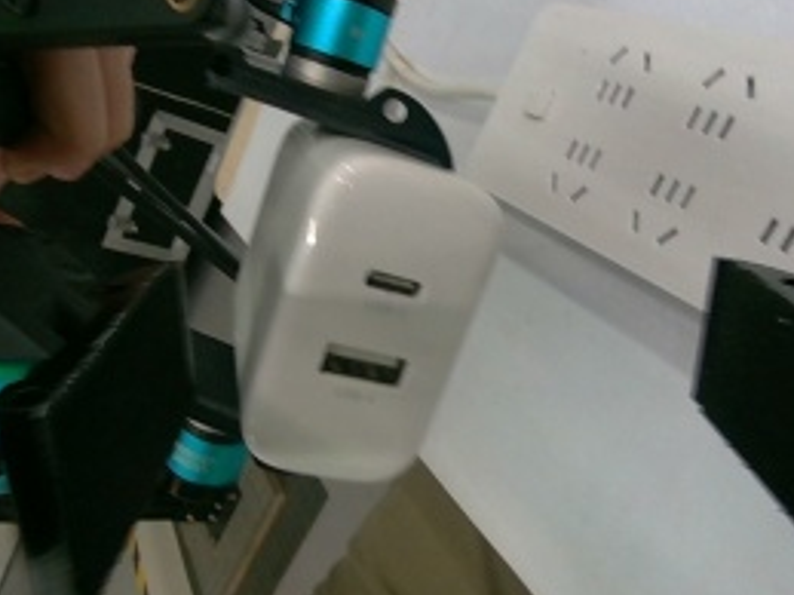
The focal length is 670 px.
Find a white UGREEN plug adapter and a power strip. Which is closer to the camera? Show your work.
White UGREEN plug adapter: at (372, 249), depth ≈ 7.7 cm
Power strip: at (691, 145), depth ≈ 22.2 cm
Depths: 7.7 < 22.2
Closer: white UGREEN plug adapter
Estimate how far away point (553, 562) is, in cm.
25.8
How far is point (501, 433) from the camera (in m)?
0.29
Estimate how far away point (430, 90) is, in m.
0.38
